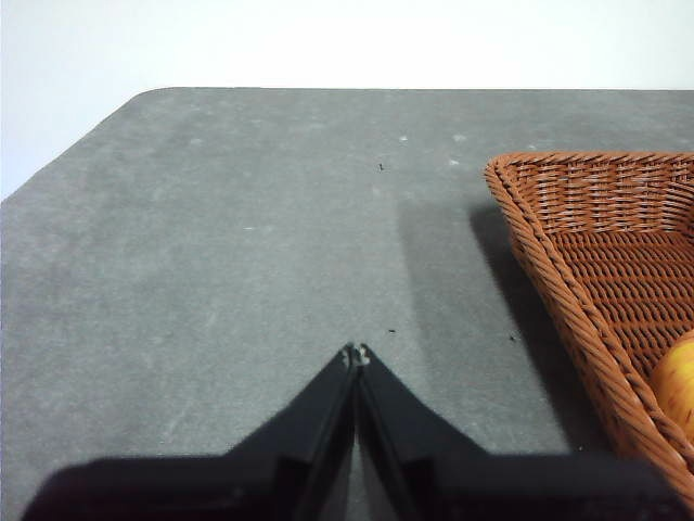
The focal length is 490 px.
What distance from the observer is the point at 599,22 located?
67.2 centimetres

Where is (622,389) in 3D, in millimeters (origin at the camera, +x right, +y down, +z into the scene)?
(104, 50, 192)

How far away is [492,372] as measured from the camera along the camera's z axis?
10.83 inches

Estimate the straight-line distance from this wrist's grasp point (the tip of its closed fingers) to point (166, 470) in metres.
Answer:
0.080

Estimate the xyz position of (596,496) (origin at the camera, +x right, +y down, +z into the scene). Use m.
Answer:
(0.025, 0.025, 0.052)

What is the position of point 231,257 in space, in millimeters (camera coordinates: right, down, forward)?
(-91, -3, 362)

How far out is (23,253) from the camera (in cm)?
36.3

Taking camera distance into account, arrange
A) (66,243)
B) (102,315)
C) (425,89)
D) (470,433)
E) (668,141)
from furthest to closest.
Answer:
(425,89) > (668,141) > (66,243) > (102,315) > (470,433)

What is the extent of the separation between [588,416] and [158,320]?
249 millimetres

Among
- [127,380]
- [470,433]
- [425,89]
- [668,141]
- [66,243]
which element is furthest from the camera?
[425,89]

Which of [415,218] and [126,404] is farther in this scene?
[415,218]

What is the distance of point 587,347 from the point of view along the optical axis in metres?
0.211

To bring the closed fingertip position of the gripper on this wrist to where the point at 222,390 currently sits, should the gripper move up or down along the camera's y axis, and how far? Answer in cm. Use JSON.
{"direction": "down", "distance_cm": 4.2}

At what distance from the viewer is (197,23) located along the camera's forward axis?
2.160ft

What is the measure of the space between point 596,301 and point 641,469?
28.3 centimetres

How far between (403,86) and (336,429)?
68.6 cm

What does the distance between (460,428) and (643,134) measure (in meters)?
0.500

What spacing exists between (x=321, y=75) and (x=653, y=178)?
1.547 feet

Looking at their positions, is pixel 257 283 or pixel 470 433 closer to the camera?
pixel 470 433

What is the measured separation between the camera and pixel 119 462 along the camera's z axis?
0.185ft

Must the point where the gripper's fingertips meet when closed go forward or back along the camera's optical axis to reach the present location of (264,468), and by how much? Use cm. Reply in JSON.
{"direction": "back", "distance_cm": 7.7}

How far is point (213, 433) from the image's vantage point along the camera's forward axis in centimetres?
24.0

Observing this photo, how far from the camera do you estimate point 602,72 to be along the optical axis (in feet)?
2.339

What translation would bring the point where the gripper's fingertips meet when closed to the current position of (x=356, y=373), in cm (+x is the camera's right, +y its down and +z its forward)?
(0.0, -0.1, -2.1)

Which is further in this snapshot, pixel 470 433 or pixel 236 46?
pixel 236 46

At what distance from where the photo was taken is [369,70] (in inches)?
27.53

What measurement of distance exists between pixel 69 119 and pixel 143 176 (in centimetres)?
34.2
